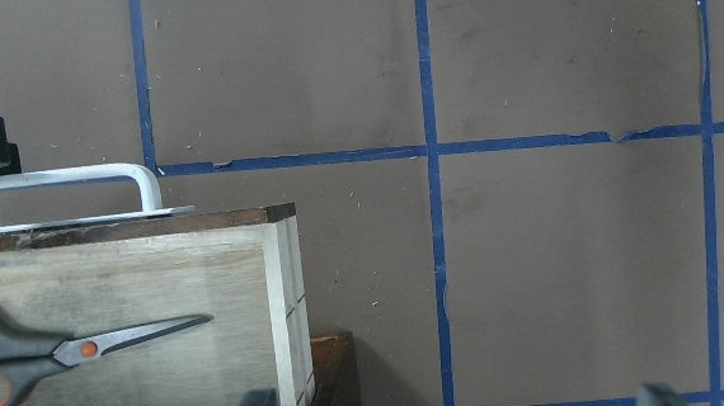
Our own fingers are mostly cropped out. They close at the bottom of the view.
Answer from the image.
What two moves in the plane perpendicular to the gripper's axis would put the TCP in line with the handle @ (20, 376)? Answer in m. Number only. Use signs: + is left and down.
[+0.265, +0.087]
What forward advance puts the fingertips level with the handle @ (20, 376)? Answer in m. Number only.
0.209
